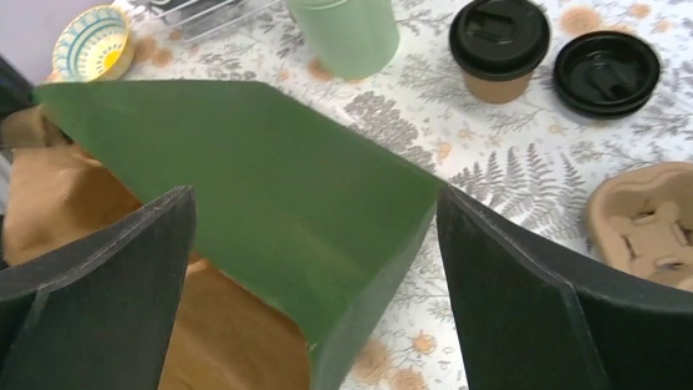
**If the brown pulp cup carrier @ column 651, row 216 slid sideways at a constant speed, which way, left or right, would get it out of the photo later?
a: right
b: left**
b

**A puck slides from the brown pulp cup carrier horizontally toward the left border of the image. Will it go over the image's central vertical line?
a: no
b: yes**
b

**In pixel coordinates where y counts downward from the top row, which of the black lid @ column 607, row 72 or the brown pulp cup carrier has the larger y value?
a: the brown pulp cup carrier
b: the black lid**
a

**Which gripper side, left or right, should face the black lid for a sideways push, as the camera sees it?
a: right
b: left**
a

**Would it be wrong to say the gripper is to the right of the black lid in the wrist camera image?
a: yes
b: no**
a

